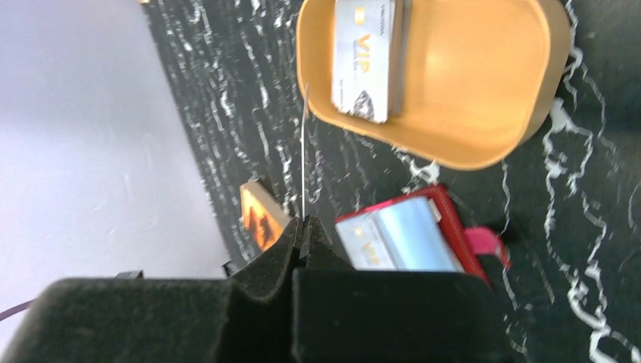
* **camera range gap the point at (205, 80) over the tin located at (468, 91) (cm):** 33.2
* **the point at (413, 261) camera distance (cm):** 30.4
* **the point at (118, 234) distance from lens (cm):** 70.4
